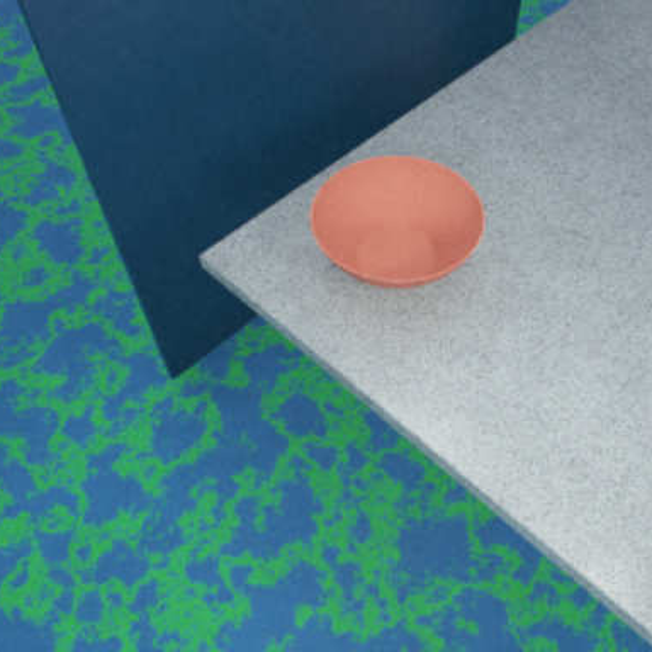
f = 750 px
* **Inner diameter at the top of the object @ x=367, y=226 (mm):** 249 millimetres
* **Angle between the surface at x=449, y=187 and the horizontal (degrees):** 62°
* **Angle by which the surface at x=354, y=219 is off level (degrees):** 48°
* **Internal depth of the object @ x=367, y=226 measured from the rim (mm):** 88 millimetres
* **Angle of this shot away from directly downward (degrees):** 36°
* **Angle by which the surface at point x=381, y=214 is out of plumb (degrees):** 44°
